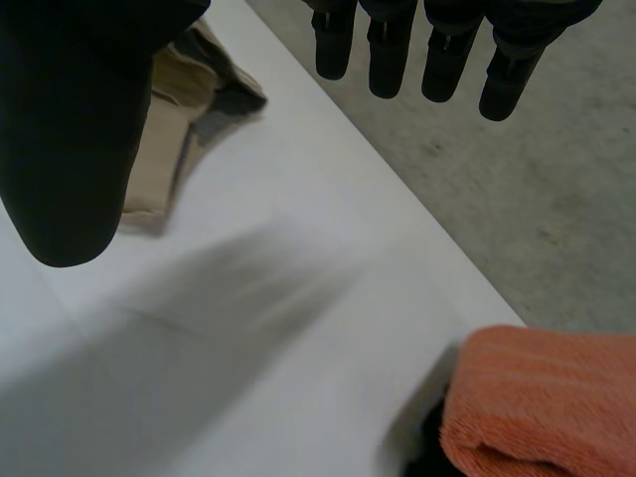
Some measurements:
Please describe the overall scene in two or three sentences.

A black robotic hand extends from the top of the view over a white surface, on which a blurred shadow falls. A soft orange fabric item lies at the lower right, and a tan and dark grey item is partly visible at the upper left. A grey, speckled floor can be seen beyond the edge of the surface.

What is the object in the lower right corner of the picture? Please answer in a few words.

An orange, towel-like cloth.

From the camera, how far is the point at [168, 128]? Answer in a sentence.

From the viewpoint of this photo, the point at [168, 128] is 32.0 cm away.

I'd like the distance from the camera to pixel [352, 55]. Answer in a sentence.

The depth of pixel [352, 55] is 63.8 cm.

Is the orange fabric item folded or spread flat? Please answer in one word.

Folded

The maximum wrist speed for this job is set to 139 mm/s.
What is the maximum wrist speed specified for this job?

The maximum wrist speed specified for this job is 139 mm/s.

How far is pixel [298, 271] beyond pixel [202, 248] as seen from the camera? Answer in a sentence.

Pixel [298, 271] is farther from the camera than pixel [202, 248] by 4.9 cm.

